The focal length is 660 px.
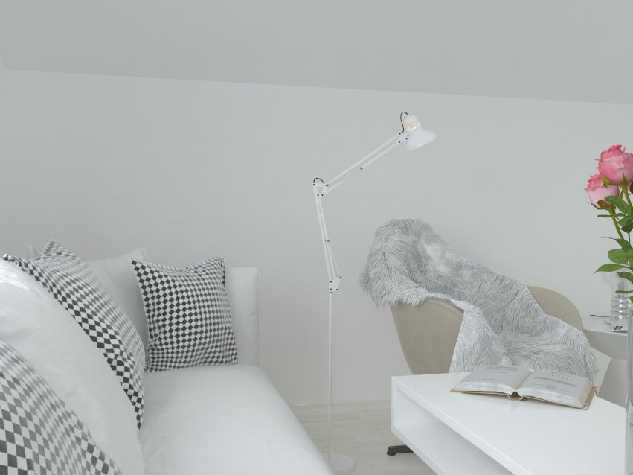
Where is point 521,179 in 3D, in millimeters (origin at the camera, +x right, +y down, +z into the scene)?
(1129, -318, 3627)

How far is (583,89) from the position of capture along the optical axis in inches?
142

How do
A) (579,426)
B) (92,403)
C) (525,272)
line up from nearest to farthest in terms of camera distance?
(92,403), (579,426), (525,272)

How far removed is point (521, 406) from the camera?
161 centimetres

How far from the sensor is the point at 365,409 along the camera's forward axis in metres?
3.31

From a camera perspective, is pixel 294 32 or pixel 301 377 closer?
pixel 294 32

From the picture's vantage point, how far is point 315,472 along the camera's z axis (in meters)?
1.48

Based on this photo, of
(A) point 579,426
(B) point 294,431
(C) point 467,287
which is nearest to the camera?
(A) point 579,426

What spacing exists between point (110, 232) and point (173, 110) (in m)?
0.65

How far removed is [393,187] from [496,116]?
2.32 feet

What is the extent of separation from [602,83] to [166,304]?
2.68m

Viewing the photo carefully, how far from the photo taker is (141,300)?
2.31m

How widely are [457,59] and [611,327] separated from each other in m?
1.48

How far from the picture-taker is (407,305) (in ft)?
8.15

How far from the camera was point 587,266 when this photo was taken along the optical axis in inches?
147

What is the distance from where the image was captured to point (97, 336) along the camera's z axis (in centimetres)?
163

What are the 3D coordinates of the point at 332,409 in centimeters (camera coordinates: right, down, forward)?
(8, 87, 332)

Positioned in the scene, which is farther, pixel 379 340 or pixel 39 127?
pixel 379 340

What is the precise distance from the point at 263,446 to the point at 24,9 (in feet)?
7.03

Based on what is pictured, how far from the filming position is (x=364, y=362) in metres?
3.45

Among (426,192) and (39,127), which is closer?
(39,127)

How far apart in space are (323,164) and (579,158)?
1.49 m

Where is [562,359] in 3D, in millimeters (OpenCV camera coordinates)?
(917, 453, 2439)
